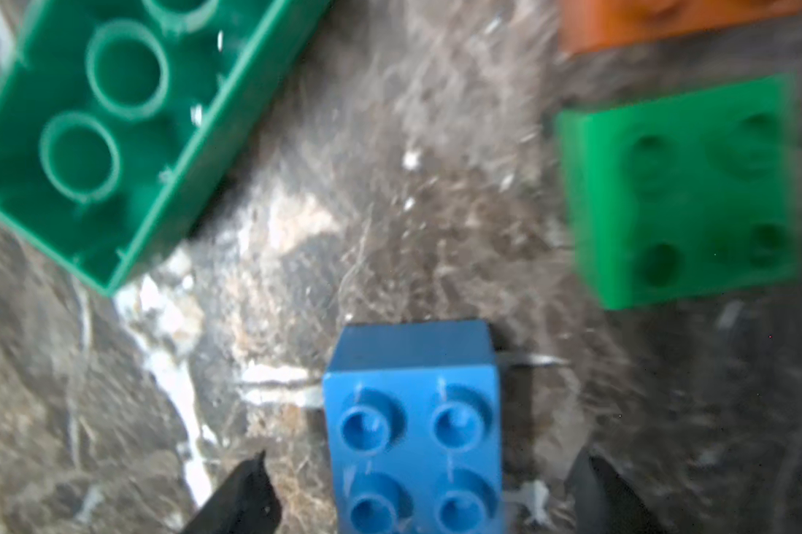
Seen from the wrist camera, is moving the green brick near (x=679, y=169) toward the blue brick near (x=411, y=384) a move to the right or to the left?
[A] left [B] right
A
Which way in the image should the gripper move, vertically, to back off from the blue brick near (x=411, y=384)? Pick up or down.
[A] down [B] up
A
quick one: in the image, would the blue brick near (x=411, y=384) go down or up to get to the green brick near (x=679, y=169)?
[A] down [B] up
B
